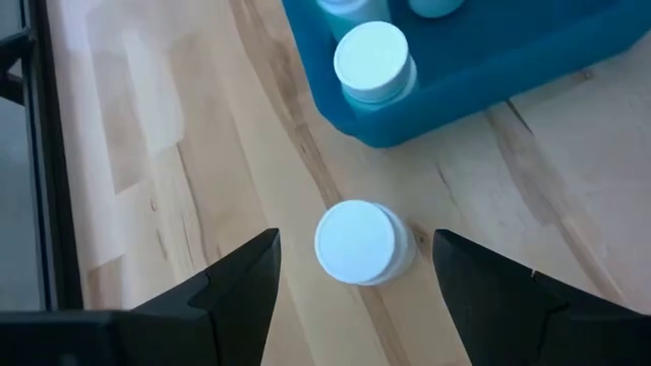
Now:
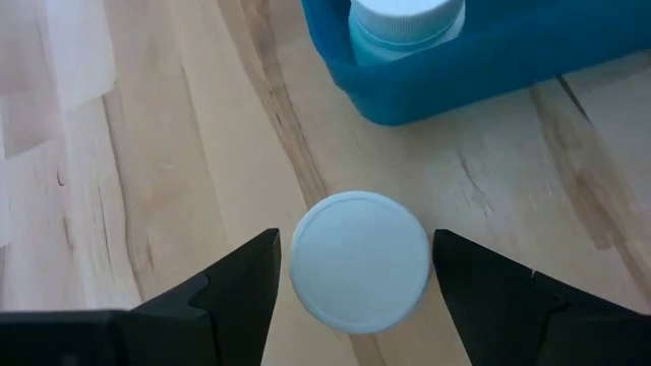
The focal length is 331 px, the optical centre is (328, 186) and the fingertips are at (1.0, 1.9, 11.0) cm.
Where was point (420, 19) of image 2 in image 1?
[384, 89]
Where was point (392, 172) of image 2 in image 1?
[387, 182]
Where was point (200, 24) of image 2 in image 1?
[241, 82]
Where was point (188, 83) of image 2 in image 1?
[236, 128]
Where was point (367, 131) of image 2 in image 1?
[366, 154]
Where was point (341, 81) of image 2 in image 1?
[340, 128]
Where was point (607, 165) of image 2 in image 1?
[545, 163]
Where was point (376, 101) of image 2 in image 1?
[368, 136]
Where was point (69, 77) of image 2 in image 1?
[152, 131]
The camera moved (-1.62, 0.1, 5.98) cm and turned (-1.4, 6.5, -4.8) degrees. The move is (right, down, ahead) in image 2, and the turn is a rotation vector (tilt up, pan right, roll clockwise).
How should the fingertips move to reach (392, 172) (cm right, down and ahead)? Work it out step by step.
Match in image 1: (387, 182)
Lens distortion: small
With the camera's turn undone = (387, 182) rotated by (1.4, -6.5, 4.8) degrees = (349, 177)
Disparity in x = 349 - 392 = -43 px
Pixels from centre = 349 - 328 = 21 px
Depth = (focal length * move right - pixels from centre * move ahead) / disparity = (331 * (-1.62) - 21 * 5.98) / (-43) = (-536.22 - 125.58) / (-43) = -661.8 / (-43) = 15.4 cm
Right of the camera = (x - centre x) * depth / focal length = (392 - 328) * 15.4 / 331 = 3.0 cm
Down from the camera = (y - centre y) * depth / focal length = (172 - 186) * 15.4 / 331 = -0.7 cm
From the fingertips = (right, down, depth) - fingertips = (3.0, -0.7, 15.4) - (1.0, 1.9, 11.0) = (2.0, -2.6, 4.4) cm
If I closed now, would that point be between the fingertips? no
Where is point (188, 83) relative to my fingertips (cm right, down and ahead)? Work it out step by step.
Match in image 1: (236, 128)
Lens distortion: small
With the camera's turn undone = (236, 128) rotated by (1.4, -6.5, 4.8) degrees = (199, 108)
Disparity in y = 108 - 83 = 25 px
Pixels from centre = 108 - 186 = -78 px
Depth = (focal length * move down - pixels from centre * move ahead) / disparity = (331 * 0.1 - (-78) * 5.98) / 25 = (33.1 - (-466.44)) / 25 = 499.54 / 25 = 20.0 cm
Right of the camera = (x - centre x) * depth / focal length = (188 - 328) * 20.0 / 331 = -8.5 cm
Down from the camera = (y - centre y) * depth / focal length = (83 - 186) * 20.0 / 331 = -6.2 cm
From the fingertips = (right, down, depth) - fingertips = (-8.5, -6.2, 20.0) - (1.0, 1.9, 11.0) = (-9.5, -8.1, 9.0) cm
If I closed now, would that point be between the fingertips? no
